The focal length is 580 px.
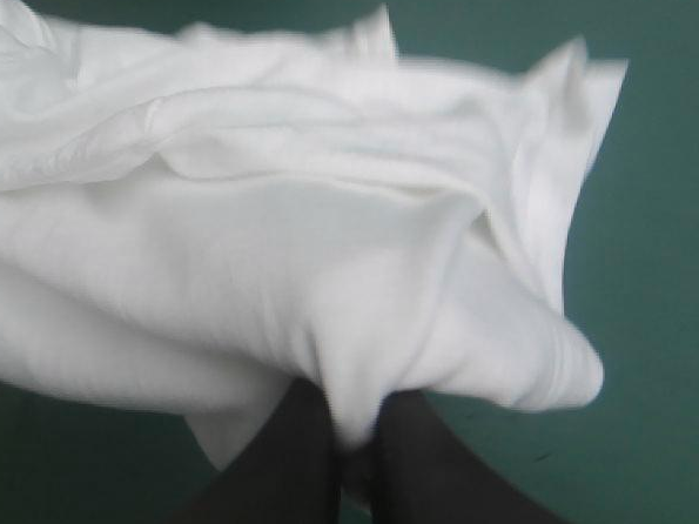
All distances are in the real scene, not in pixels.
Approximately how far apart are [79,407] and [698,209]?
1.052 ft

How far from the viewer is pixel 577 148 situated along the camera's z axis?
281mm

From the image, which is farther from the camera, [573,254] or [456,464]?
[573,254]

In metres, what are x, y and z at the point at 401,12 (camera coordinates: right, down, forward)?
(0.026, -0.125, 0.288)

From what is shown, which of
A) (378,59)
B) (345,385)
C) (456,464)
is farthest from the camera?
(378,59)

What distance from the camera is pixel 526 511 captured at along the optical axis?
6.7cm

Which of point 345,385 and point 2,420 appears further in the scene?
point 2,420

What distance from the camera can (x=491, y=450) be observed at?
0.959ft

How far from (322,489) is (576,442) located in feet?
0.830

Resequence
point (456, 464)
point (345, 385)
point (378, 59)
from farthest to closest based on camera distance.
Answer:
point (378, 59) → point (345, 385) → point (456, 464)

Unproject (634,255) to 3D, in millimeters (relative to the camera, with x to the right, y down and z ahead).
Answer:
(141, -3, 291)

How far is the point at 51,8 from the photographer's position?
0.292 m

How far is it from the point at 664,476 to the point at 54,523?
29.9cm

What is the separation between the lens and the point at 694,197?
289 millimetres

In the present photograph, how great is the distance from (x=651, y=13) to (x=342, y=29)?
0.152m

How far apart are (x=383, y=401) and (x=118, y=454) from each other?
0.788ft

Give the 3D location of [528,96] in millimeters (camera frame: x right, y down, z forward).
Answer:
(87, -81, 284)

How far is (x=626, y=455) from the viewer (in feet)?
0.958

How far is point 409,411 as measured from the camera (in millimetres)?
92

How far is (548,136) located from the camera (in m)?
0.281

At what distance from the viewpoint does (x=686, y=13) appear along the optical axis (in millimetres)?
286

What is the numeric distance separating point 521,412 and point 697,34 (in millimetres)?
205
